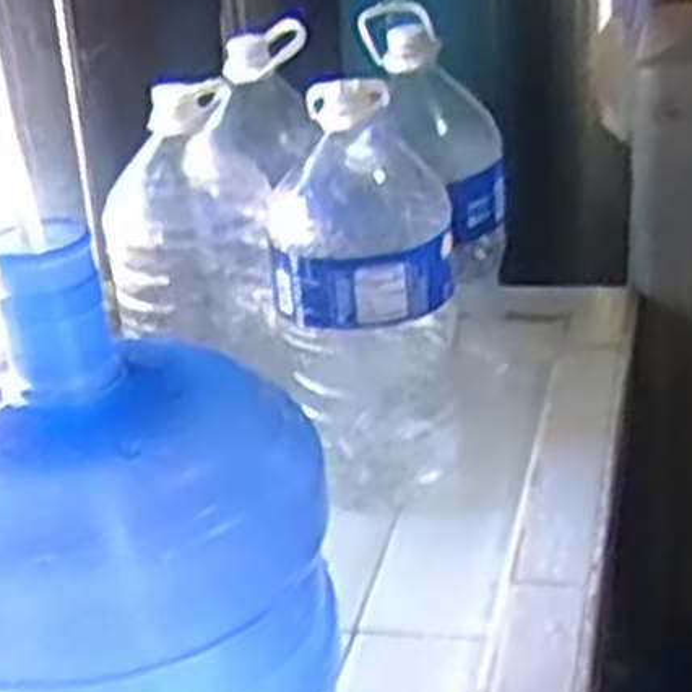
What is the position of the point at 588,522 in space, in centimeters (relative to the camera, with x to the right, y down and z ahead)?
(19.6, 14.3, 104.5)

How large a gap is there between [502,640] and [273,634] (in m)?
0.329

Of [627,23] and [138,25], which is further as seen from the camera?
[138,25]

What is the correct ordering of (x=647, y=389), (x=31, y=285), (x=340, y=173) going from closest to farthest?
(x=31, y=285)
(x=340, y=173)
(x=647, y=389)

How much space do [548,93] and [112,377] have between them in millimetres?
1066

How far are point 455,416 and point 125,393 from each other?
0.638 metres

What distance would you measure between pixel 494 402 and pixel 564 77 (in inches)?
18.88

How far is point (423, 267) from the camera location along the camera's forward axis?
1.083 meters

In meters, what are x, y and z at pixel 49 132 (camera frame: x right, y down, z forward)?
(-0.313, -0.225, 1.368)

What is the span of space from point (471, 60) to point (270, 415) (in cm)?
101.6

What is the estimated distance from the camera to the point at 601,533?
1.043 metres

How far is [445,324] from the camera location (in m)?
1.235

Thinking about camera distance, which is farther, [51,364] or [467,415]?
[467,415]

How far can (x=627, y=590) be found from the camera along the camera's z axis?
5.161 ft

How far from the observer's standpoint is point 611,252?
5.220 feet

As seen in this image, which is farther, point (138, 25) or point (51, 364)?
point (138, 25)

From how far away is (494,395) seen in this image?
1279mm

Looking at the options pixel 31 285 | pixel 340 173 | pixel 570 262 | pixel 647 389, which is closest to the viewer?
pixel 31 285

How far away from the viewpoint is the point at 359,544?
1.148m

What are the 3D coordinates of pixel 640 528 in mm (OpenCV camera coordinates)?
(347, 216, 1525)

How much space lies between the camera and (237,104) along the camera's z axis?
1233 millimetres

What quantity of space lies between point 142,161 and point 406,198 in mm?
238

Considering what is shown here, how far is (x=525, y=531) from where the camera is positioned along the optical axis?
1032 mm
